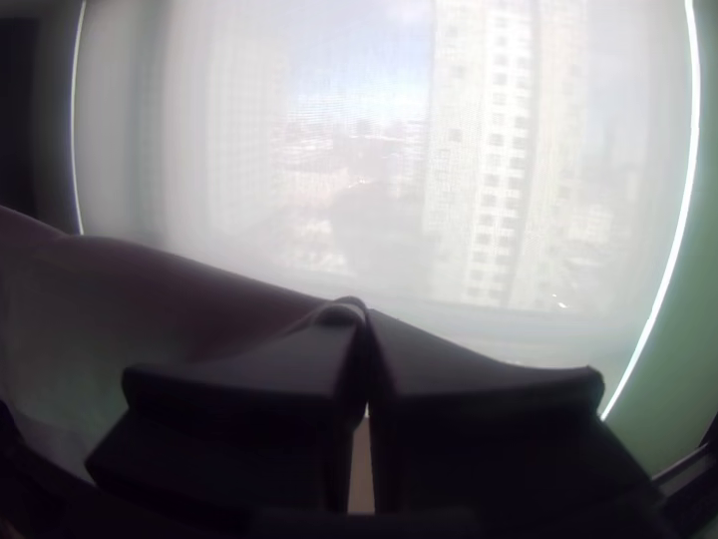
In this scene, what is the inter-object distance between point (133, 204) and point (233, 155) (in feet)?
1.31

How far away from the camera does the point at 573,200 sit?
23.20 inches

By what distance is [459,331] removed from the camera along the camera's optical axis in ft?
2.57

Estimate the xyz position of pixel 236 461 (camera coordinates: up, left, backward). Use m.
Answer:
(-0.024, 0.015, -0.036)

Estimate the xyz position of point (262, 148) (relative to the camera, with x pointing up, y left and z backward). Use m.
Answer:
(0.252, 0.206, -0.673)

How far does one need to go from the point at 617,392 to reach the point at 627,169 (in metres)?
0.63

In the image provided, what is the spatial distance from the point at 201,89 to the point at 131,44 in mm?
315

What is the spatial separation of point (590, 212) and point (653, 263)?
0.772 ft

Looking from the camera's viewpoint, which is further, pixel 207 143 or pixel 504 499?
pixel 207 143

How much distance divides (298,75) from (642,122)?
2.385 ft

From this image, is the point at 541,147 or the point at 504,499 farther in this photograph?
the point at 541,147

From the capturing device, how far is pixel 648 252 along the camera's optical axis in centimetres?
57.9

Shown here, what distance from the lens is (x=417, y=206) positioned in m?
0.67

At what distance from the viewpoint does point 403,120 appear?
596 mm

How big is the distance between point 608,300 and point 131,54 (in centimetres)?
136.5

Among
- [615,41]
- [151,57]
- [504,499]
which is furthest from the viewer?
[151,57]

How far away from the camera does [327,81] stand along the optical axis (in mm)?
586

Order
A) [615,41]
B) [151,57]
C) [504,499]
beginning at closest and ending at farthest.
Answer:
[504,499]
[615,41]
[151,57]

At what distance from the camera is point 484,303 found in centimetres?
73.7

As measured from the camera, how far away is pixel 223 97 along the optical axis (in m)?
0.64

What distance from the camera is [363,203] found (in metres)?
0.69

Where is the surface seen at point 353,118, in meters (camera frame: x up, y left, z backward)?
(0.288, 0.011, -0.611)
